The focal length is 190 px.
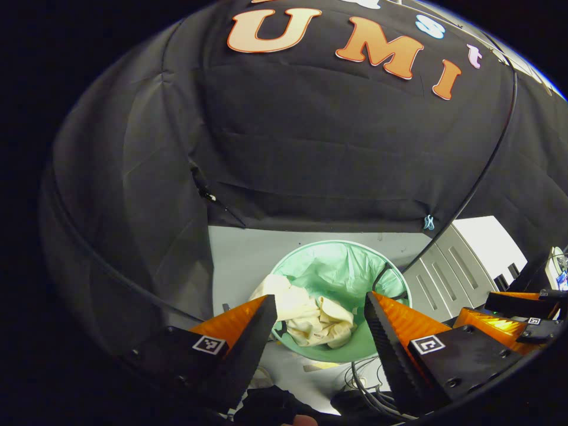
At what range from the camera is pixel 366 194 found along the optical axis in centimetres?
82.7

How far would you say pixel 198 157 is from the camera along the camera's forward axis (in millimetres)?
762

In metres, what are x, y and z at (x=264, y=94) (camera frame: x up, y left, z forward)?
(0.457, 0.089, 0.534)

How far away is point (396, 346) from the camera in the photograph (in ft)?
0.20

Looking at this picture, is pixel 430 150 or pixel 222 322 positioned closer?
pixel 222 322

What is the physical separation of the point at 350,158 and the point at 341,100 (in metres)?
0.27

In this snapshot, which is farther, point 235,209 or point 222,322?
point 235,209

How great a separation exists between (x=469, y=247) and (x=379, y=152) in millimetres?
528

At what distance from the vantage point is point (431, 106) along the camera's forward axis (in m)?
0.46

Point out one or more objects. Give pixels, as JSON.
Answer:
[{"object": "cream clothes", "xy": [309, 316]}, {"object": "laundry hamper", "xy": [350, 272]}]

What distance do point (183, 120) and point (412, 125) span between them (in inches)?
35.77

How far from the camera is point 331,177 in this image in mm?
775

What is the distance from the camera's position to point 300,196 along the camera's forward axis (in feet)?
2.95

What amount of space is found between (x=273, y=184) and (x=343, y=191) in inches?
12.74

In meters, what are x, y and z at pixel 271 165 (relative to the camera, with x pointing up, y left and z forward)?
(0.226, 0.056, 0.775)

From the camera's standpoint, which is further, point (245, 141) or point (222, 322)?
point (245, 141)

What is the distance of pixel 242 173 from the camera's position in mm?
830

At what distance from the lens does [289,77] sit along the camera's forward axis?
0.47 m
